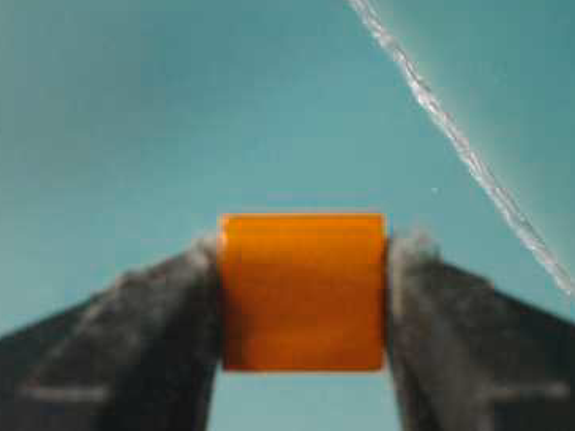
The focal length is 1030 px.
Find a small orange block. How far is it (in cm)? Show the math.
Position in the image: (302, 275)
Edges: (225, 292), (384, 292)
Size in pixels = 384 - 225 = 159 px
Physical size ~ 2.2 cm
Depth = focal length * physical size / size in pixels = 1030 * 2.2 / 159 = 14.3 cm
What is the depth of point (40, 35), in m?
0.32
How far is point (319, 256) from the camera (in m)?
0.14
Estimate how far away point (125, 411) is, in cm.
9.5
